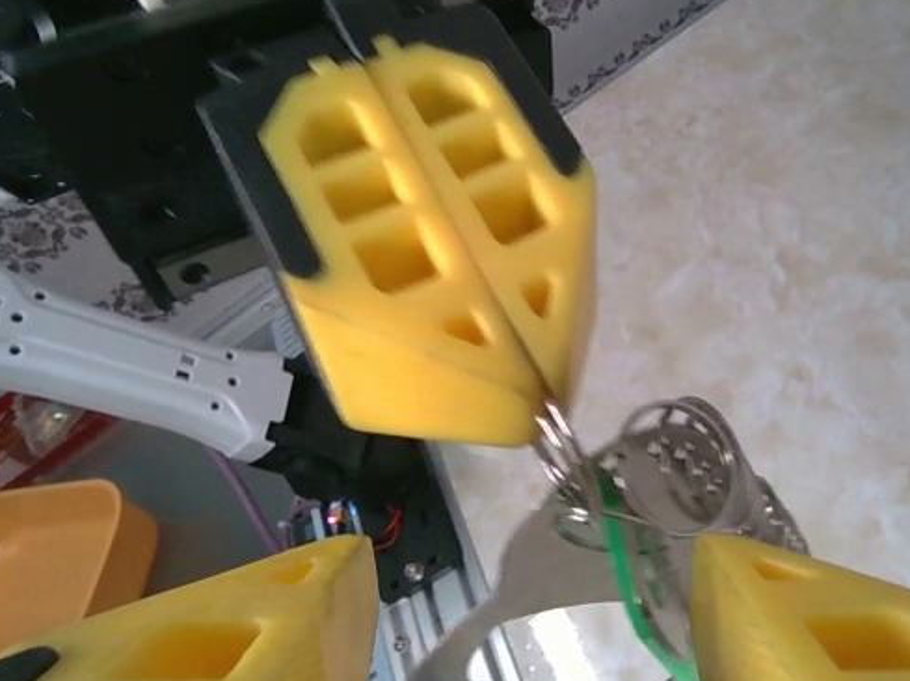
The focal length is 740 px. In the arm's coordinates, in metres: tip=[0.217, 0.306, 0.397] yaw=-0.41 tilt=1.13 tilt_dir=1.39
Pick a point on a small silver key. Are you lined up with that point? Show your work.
Small silver key: at (678, 464)
Spot straight below the gripper: below the image
Gap right in the image ≈ 0.014 m
Gap up in the image ≈ 0.019 m
Image right, in the arm's axes = (cos(yaw), sin(yaw)) = (cos(-0.41), sin(-0.41)) = (0.917, -0.399)
Image up, in the arm's axes = (-sin(yaw), cos(yaw)) = (0.399, 0.917)
Move = gap right × image right + gap up × image up = 0.014 × (0.917, -0.399) + 0.019 × (0.399, 0.917) = (0.020, 0.012) m
Goal = tip + move = (0.217, 0.306) + (0.020, 0.012) = (0.237, 0.318) m
Distance to move = √(0.020² + 0.012²) = 0.023 m
Lined up (within 0.02 m)? 0.023 ≥ 0.02, so no
